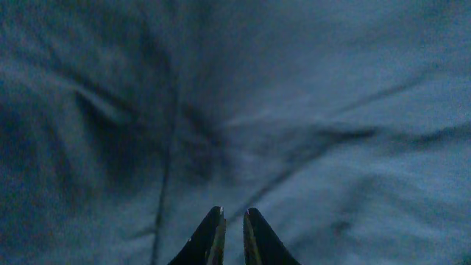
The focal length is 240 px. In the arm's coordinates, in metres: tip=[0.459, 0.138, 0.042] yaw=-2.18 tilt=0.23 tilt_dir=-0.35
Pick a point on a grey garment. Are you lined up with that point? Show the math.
Grey garment: at (282, 107)
Going straight down, the gripper lands at: (238, 174)
Offset right in the image: about 0.023 m
Offset up in the image: about 0.040 m
Image right, in the arm's axes = (cos(yaw), sin(yaw)) = (cos(-2.18), sin(-2.18)) = (-0.572, -0.820)
Image up, in the arm's axes = (-sin(yaw), cos(yaw)) = (0.820, -0.572)
Move = offset right * image right + offset up * image up = 0.023 * (-0.572, -0.820) + 0.040 * (0.820, -0.572) = (0.020, -0.042) m
Target = tip + move = (0.459, 0.138) + (0.020, -0.042) = (0.479, 0.096) m
Distance to move = sqrt(0.020^2 + (-0.042)^2) = 0.047 m
Lined up (within 0.02 m)? 0.047 >= 0.02, so no
